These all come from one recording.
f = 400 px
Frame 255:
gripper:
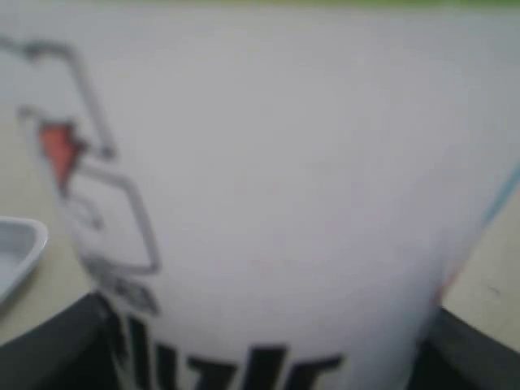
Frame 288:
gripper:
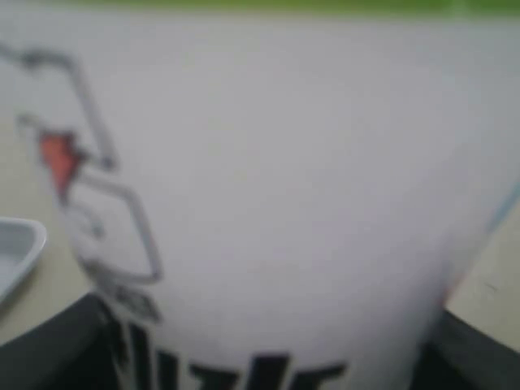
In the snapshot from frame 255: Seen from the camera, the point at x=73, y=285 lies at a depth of 0.210 metres.
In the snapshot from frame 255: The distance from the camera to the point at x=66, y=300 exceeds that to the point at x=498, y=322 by 0.048 metres.
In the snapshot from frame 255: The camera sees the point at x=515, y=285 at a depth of 0.164 metres.
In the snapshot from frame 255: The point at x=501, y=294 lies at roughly 0.162 metres from the camera.
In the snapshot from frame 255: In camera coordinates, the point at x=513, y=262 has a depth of 0.173 metres.
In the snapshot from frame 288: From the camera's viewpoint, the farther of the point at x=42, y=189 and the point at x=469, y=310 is the point at x=42, y=189.
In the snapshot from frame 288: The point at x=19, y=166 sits 0.331 metres from the camera.
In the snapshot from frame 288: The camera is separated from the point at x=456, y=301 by 0.164 metres.
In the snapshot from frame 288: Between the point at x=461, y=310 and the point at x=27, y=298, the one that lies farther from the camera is the point at x=27, y=298.
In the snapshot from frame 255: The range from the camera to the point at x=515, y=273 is 0.169 metres.
